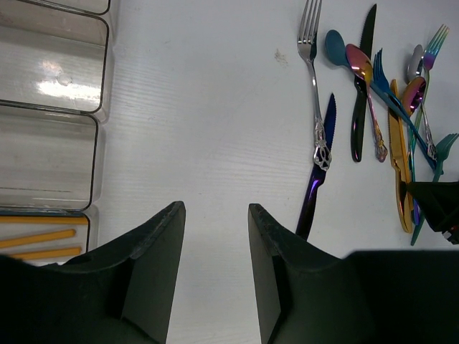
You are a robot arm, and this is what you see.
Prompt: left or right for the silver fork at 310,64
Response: Pretty sure it's right.

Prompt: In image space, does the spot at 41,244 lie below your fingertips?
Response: Yes.

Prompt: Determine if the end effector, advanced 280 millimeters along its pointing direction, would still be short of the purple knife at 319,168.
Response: no

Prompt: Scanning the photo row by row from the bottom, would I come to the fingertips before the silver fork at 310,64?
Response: Yes.

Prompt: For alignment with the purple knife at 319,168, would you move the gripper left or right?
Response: The purple knife at 319,168? right.

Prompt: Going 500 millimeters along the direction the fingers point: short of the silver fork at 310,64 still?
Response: no

